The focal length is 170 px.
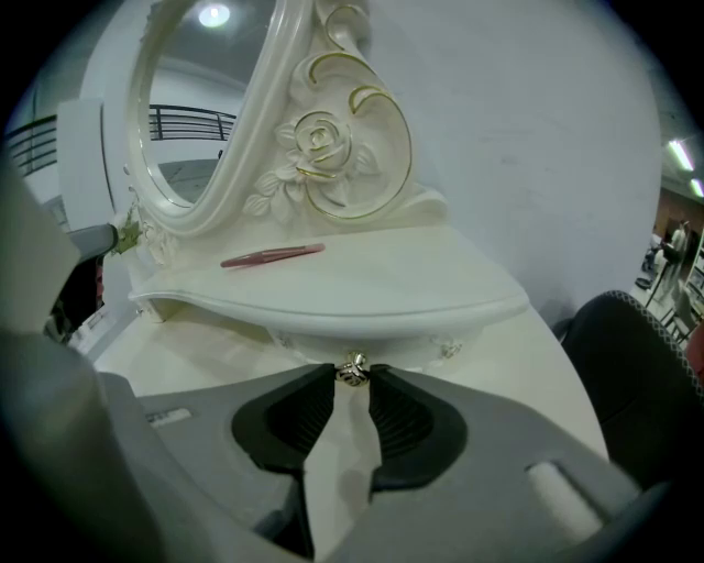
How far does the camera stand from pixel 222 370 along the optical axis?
0.15 meters

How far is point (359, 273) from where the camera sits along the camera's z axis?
100 millimetres

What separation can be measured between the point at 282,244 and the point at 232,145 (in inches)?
5.49

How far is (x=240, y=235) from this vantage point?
22.0cm

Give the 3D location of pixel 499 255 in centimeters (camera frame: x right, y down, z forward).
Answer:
(20.0, -3.5, 18.2)

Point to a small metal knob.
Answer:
[352,371]

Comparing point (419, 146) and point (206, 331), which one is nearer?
point (419, 146)

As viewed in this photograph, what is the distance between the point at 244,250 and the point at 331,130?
0.661 feet

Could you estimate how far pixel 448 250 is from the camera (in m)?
0.11

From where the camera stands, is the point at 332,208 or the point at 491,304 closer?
the point at 491,304

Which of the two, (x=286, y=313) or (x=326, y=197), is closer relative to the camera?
(x=286, y=313)

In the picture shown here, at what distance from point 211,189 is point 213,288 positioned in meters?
0.16

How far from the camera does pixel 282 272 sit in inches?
4.78

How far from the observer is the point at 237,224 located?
8.29 inches

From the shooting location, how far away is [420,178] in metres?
0.17

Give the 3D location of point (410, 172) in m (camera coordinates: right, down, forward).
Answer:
(0.053, -0.101, 0.133)

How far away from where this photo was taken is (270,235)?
21.1cm

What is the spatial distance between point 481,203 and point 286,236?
0.25 m
